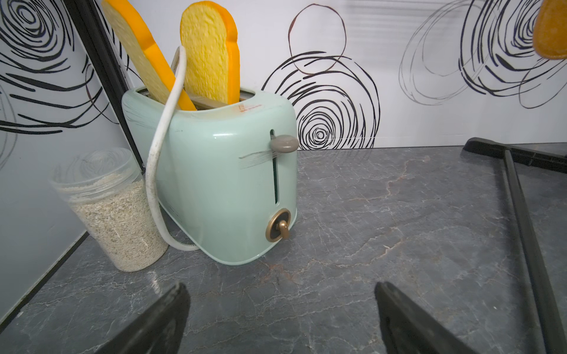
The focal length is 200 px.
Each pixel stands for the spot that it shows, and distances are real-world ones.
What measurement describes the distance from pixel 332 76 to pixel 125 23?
389 mm

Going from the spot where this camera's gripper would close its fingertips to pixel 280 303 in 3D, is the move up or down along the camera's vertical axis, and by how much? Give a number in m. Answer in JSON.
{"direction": "down", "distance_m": 0.071}

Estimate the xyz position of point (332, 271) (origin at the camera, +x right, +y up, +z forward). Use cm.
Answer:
(6.0, -10.2, 23.4)

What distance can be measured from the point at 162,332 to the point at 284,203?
0.158 metres

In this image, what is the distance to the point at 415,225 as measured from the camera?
289 mm

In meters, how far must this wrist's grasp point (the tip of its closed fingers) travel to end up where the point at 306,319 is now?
0.130

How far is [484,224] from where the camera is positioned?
0.953 feet

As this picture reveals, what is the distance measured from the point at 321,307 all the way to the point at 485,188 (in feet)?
1.232

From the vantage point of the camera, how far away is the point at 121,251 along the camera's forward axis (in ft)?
0.709

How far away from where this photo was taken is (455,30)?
41.7cm

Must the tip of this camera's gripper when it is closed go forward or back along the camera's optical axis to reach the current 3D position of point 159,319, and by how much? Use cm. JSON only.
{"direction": "back", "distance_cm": 2.3}

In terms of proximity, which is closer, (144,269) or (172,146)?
(172,146)

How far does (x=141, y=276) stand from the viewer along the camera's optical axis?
23.2 cm

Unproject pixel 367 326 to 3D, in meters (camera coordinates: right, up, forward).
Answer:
(0.083, -0.132, 0.190)

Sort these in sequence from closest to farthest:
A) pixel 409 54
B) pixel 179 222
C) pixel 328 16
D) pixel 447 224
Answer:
1. pixel 179 222
2. pixel 447 224
3. pixel 328 16
4. pixel 409 54

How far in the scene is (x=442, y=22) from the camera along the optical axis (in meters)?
0.408

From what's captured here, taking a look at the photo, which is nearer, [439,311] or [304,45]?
[439,311]

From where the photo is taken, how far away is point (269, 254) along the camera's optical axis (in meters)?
0.253

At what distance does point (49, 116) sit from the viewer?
300mm

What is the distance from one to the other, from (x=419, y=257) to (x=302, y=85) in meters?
0.378

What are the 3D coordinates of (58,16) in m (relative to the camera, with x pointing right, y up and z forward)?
(-0.355, 0.243, 0.315)

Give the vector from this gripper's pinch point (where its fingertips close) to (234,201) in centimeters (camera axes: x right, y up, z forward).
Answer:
(-4.4, 3.1, 9.0)

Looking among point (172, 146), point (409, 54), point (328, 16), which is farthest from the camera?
point (409, 54)

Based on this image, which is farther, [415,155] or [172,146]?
[415,155]

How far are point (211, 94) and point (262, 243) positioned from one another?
17.9 centimetres

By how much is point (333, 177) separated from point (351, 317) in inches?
9.11

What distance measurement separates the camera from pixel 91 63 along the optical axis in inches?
14.62
